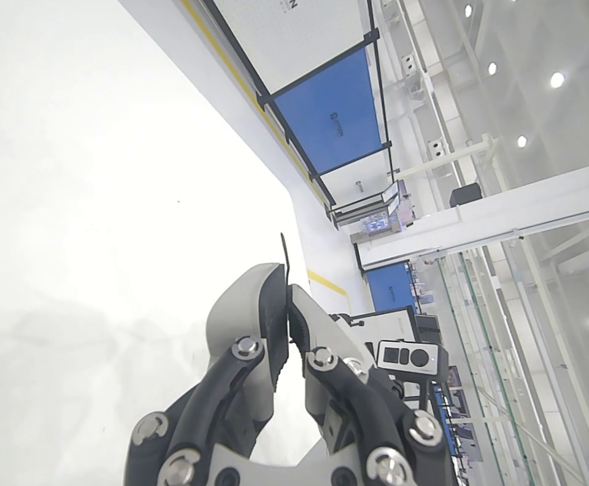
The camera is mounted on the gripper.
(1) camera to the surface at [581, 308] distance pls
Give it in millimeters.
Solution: approximately 3822 millimeters
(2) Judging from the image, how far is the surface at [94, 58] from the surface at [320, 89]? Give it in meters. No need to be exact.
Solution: approximately 2.57 meters
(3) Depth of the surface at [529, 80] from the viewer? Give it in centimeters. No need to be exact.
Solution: approximately 408 centimeters
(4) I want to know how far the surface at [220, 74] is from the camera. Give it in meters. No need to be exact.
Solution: approximately 1.99 meters
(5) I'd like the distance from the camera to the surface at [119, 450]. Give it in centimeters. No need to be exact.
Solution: approximately 17 centimeters
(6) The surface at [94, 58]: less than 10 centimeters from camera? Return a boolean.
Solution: false
